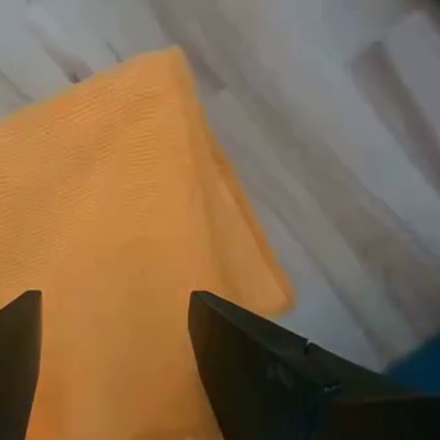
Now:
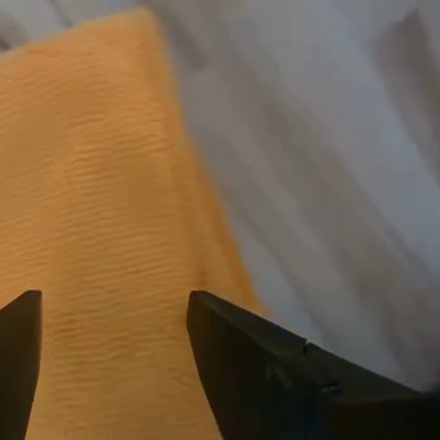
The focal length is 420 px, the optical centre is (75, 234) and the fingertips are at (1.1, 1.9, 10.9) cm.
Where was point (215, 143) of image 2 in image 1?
[238, 146]
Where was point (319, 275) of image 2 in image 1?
[330, 245]
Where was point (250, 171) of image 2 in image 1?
[267, 167]
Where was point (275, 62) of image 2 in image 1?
[278, 83]
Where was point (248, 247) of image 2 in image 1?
[271, 224]
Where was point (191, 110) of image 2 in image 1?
[217, 121]
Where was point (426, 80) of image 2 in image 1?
[395, 90]
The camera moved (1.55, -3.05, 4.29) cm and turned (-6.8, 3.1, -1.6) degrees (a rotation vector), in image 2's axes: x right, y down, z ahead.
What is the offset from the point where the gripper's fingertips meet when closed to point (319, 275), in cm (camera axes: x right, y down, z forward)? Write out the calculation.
Same point in image 1: (330, 245)
Lens distortion: small
Corrected for the turn = (330, 245) rotated by (6.8, -3.1, 1.6) degrees = (301, 202)
Shift in y = 202 - 275 = -73 px
Pixels from centre = 202 - 234 = -32 px
Depth = (focal length × move down - pixels from centre × move ahead) / shift = (420 × (-3.05) - (-32) × 4.29) / (-73) = (-1281 - (-137.28)) / (-73) = -1143.72 / (-73) = 15.7 cm
Right of the camera ≈ 9.3 cm
Down from the camera ≈ 1.6 cm
From the fingertips = (right, down, depth) - fingertips = (9.3, 1.6, 15.7) - (1.1, 1.9, 10.9) = (8.2, -0.3, 4.8) cm
Between the fingers? no
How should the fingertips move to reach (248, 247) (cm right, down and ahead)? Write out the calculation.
Same point in image 1: (271, 224)
Lens distortion: small
Corrected for the turn = (271, 224) rotated by (6.8, -3.1, 1.6) degrees = (246, 180)
Shift in y = 180 - 247 = -67 px
Pixels from centre = 180 - 234 = -54 px
Depth = (focal length × move down - pixels from centre × move ahead) / shift = (420 × (-3.05) - (-54) × 4.29) / (-67) = (-1281 - (-231.66)) / (-67) = -1049.34 / (-67) = 15.7 cm
Right of the camera = (x - centre x) × depth / focal length = (248 - 75) × 15.7 / 420 = 6.5 cm
Down from the camera = (y - centre y) × depth / focal length = (247 - 234) × 15.7 / 420 = 0.5 cm
From the fingertips = (right, down, depth) - fingertips = (6.5, 0.5, 15.7) - (1.1, 1.9, 10.9) = (5.4, -1.4, 4.8) cm
Between the fingers? no
